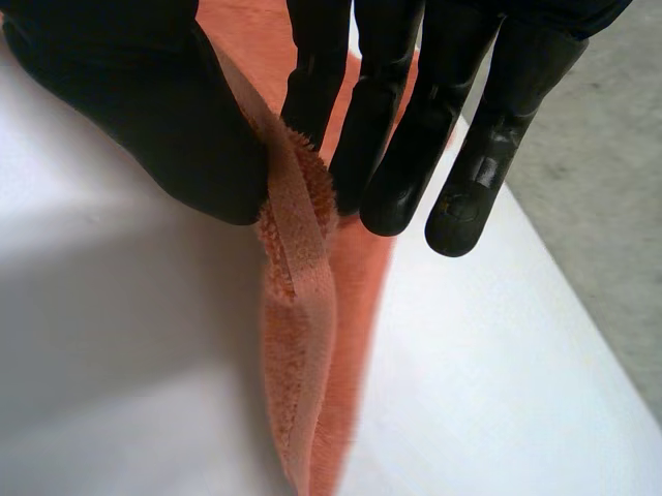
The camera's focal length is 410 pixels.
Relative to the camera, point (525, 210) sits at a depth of 25 inches.
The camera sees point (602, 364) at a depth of 22 inches.
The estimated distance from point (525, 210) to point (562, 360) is 10 inches.
